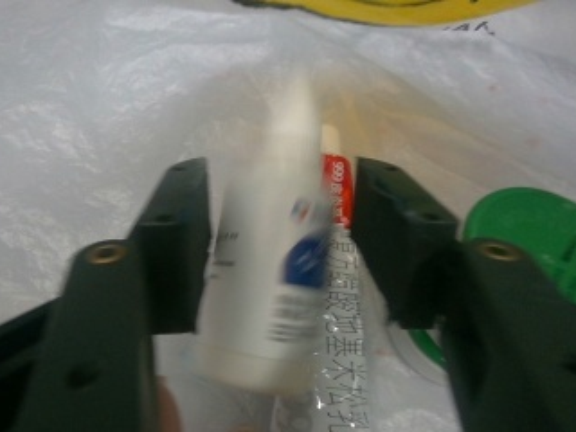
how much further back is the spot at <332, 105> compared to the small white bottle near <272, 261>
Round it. roughly 10 centimeters
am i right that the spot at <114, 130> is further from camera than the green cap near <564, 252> yes
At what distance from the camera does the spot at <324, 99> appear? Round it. roughly 18 centimeters
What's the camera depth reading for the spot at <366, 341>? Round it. roughly 13 centimeters
